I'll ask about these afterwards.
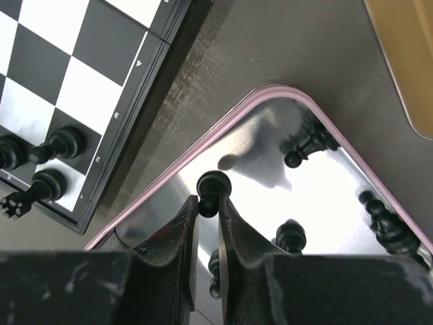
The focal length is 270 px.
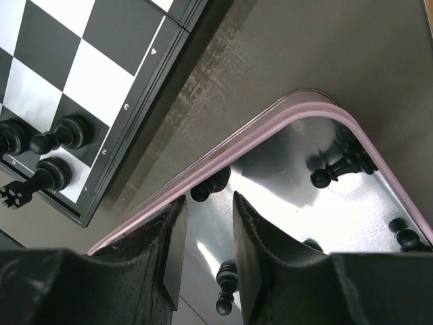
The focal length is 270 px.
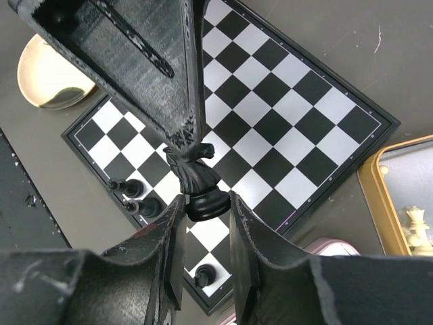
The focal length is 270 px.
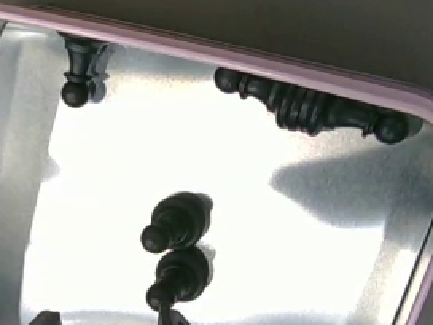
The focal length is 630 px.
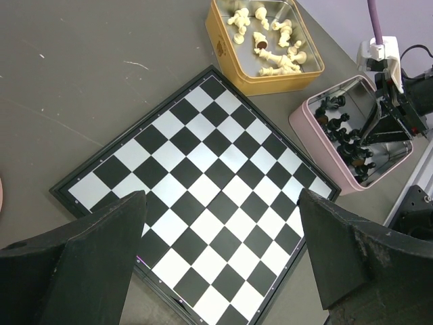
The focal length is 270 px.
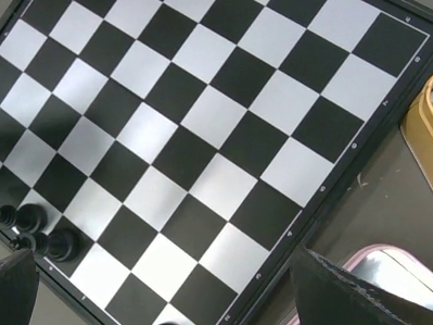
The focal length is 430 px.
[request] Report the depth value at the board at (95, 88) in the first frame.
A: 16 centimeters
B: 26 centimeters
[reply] A
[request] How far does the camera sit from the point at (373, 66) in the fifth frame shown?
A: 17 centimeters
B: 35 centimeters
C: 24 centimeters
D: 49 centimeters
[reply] B
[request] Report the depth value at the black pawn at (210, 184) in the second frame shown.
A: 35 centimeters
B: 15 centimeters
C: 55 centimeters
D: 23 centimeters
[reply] B
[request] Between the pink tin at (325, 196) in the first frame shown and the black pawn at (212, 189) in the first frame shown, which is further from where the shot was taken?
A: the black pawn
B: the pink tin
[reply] B
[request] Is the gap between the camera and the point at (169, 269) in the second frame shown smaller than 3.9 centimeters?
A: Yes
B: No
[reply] B
